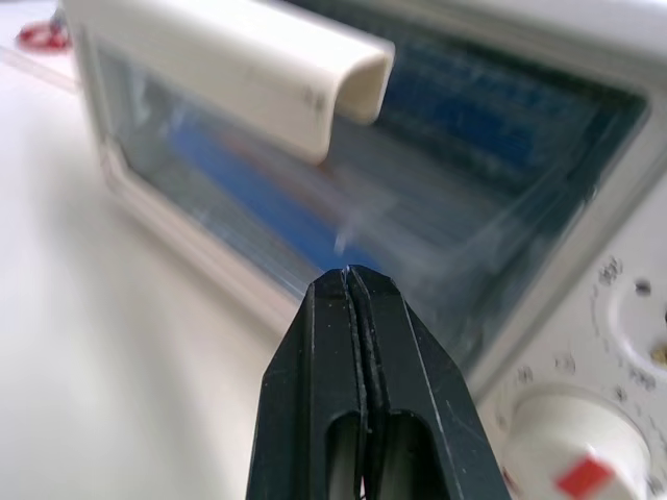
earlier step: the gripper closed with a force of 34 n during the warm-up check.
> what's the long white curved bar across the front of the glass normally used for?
it's a handle for pulling the door open and pushing it closed.
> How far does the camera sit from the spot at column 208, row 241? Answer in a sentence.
From where the picture was taken, the spot at column 208, row 241 is about 21 cm away.
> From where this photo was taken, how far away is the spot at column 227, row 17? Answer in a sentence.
From the viewpoint of this photo, the spot at column 227, row 17 is 12 cm away.
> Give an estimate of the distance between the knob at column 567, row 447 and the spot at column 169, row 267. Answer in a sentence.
The straight-line distance between the knob at column 567, row 447 and the spot at column 169, row 267 is 22 cm.
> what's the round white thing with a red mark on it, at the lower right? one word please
knob
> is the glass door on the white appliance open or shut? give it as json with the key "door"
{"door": "shut"}
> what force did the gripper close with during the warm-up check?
it closed with a force of 34 n.
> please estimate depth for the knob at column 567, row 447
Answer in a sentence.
Along the camera's viewing axis, the knob at column 567, row 447 is 12 cm out.
